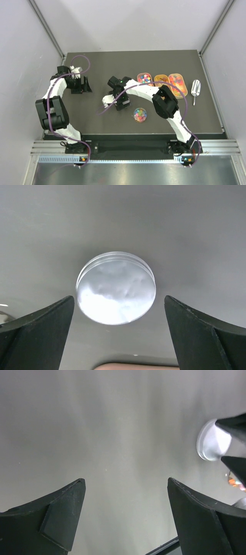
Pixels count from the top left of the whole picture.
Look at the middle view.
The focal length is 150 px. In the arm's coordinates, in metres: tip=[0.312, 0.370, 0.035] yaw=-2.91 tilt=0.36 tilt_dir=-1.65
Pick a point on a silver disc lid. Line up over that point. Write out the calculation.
Silver disc lid: at (116, 292)
Spot straight below the gripper: (119, 299)
Gap right in the picture ≈ -0.004 m
Gap up in the picture ≈ 0.011 m
Picture right, in the arm's axes = (cos(yaw), sin(yaw)) = (cos(-2.91), sin(-2.91)) = (-0.973, -0.230)
Picture up, in the arm's axes = (-sin(yaw), cos(yaw)) = (0.230, -0.973)
Move = gap right × picture right + gap up × picture up = -0.004 × (-0.973, -0.230) + 0.011 × (0.230, -0.973) = (0.006, -0.010) m
Goal = tip + move = (0.312, 0.370) + (0.006, -0.010) = (0.318, 0.360) m
Distance to move = √(0.006² + (-0.010)²) = 0.012 m
Lined up before the move (within 0.02 m)? 0.012 < 0.02, so yes
